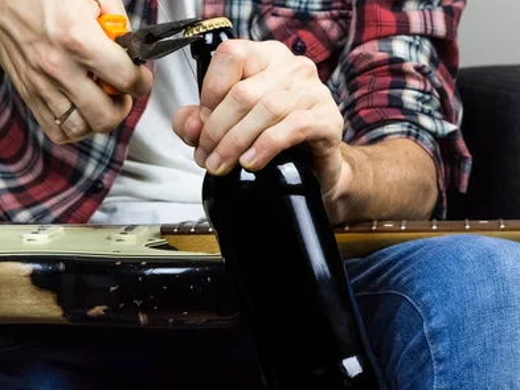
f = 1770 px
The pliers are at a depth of 4.2 feet.
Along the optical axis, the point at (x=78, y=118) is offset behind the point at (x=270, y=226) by 0.7 feet.
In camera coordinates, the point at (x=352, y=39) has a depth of 5.8 feet.
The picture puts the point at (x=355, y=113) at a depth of 5.7 feet.
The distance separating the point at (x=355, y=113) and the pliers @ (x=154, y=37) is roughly 1.6 feet.
